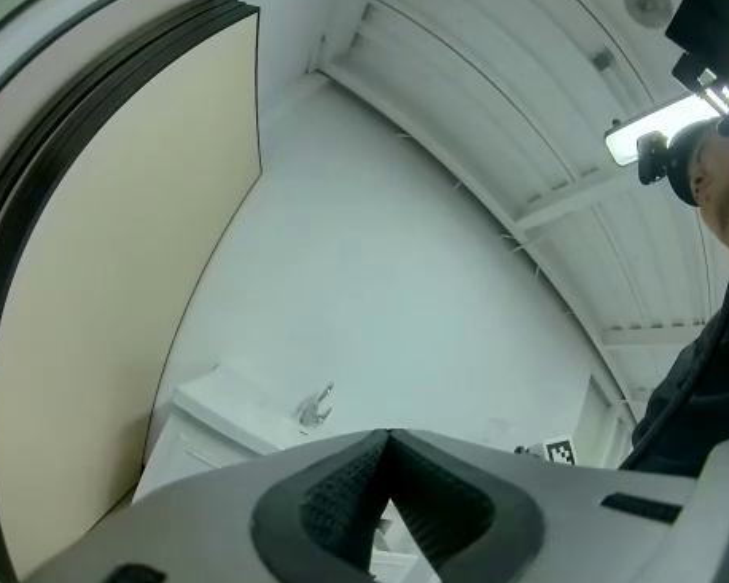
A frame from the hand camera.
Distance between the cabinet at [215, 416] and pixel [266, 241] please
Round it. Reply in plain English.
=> Looks like 0.9 metres.
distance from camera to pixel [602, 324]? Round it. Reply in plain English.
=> I'd say 2.1 metres.
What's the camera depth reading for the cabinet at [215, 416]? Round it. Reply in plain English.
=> Close to 0.6 metres.
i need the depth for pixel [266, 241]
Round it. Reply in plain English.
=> That's 1.3 metres.
